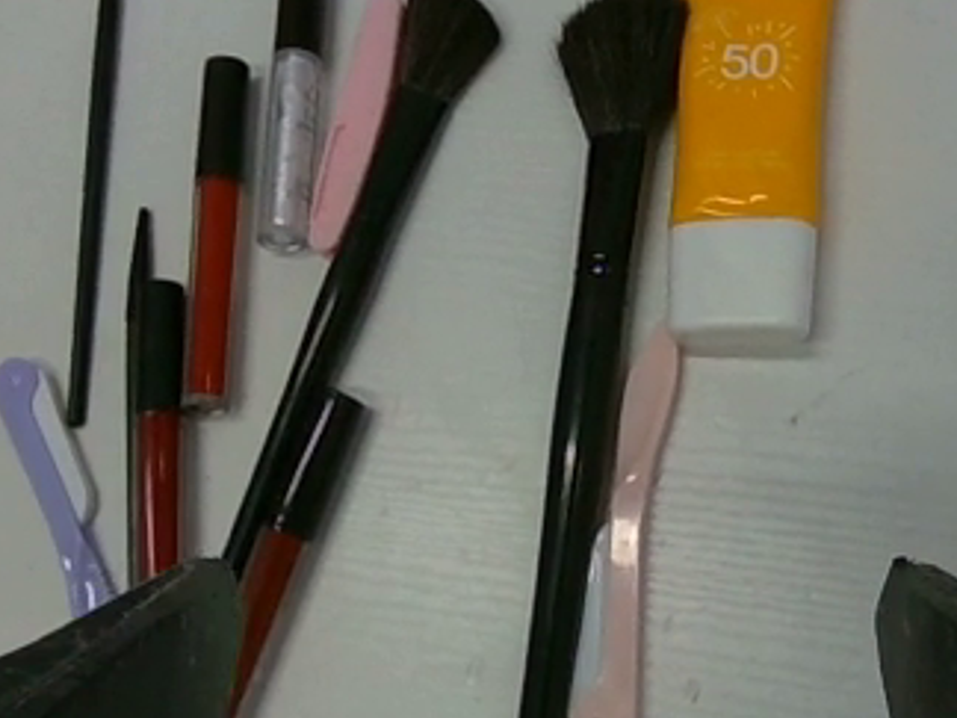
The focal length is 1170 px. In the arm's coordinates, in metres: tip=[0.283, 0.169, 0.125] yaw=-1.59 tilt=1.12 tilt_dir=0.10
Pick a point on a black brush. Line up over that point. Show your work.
Black brush: at (370, 252)
Going straight down, the gripper lands at: (687, 647)
Gap right in the image ≈ -0.080 m
Gap up in the image ≈ 0.102 m
Image right, in the arm's axes = (cos(yaw), sin(yaw)) = (cos(-1.59), sin(-1.59)) = (-0.019, -1.000)
Image up, in the arm's axes = (-sin(yaw), cos(yaw)) = (1.000, -0.019)
Move = gap right · image right + gap up · image up = -0.080 · (-0.019, -1.000) + 0.102 · (1.000, -0.019) = (0.104, 0.078) m
New position = tip + move = (0.283, 0.169) + (0.104, 0.078) = (0.387, 0.247) m
Length of the move = √(0.104² + 0.078²) = 0.130 m
Lined up before moving (within 0.02 m)? 0.130 ≥ 0.02, so no
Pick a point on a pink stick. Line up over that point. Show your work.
Pink stick: at (624, 577)
Going straight down, the gripper lands at: (687, 647)
Gap right in the image ≈ -0.014 m
Gap up in the image ≈ 0.016 m
Image right, in the arm's axes = (cos(yaw), sin(yaw)) = (cos(-1.59), sin(-1.59)) = (-0.019, -1.000)
Image up, in the arm's axes = (-sin(yaw), cos(yaw)) = (1.000, -0.019)
Move = gap right · image right + gap up · image up = -0.014 · (-0.019, -1.000) + 0.016 · (1.000, -0.019) = (0.016, 0.014) m
New position = tip + move = (0.283, 0.169) + (0.016, 0.014) = (0.299, 0.183) m
Length of the move = √(0.016² + 0.014²) = 0.021 m
Lined up before moving (within 0.02 m)? 0.021 ≥ 0.02, so no
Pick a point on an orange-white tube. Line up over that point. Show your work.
Orange-white tube: at (748, 134)
Going straight down, the gripper lands at: (687, 647)
Gap right in the image ≈ 0.020 m
Gap up in the image ≈ 0.117 m
Image right, in the arm's axes = (cos(yaw), sin(yaw)) = (cos(-1.59), sin(-1.59)) = (-0.019, -1.000)
Image up, in the arm's axes = (-sin(yaw), cos(yaw)) = (1.000, -0.019)
Move = gap right · image right + gap up · image up = 0.020 · (-0.019, -1.000) + 0.117 · (1.000, -0.019) = (0.117, -0.022) m
New position = tip + move = (0.283, 0.169) + (0.117, -0.022) = (0.400, 0.147) m
Length of the move = √(0.117² + (-0.022)²) = 0.119 m
Lined up before moving (within 0.02 m)? 0.119 ≥ 0.02, so no
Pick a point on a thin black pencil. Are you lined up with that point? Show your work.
Thin black pencil: at (93, 163)
Going straight down, the gripper lands at: (687, 647)
Gap right in the image ≈ -0.171 m
Gap up in the image ≈ 0.141 m
Image right, in the arm's axes = (cos(yaw), sin(yaw)) = (cos(-1.59), sin(-1.59)) = (-0.019, -1.000)
Image up, in the arm's axes = (-sin(yaw), cos(yaw)) = (1.000, -0.019)
Move = gap right · image right + gap up · image up = -0.171 · (-0.019, -1.000) + 0.141 · (1.000, -0.019) = (0.144, 0.168) m
New position = tip + move = (0.283, 0.169) + (0.144, 0.168) = (0.427, 0.337) m
Length of the move = √(0.144² + 0.168²) = 0.221 m
Lined up (within 0.02 m)? 0.221 ≥ 0.02, so no
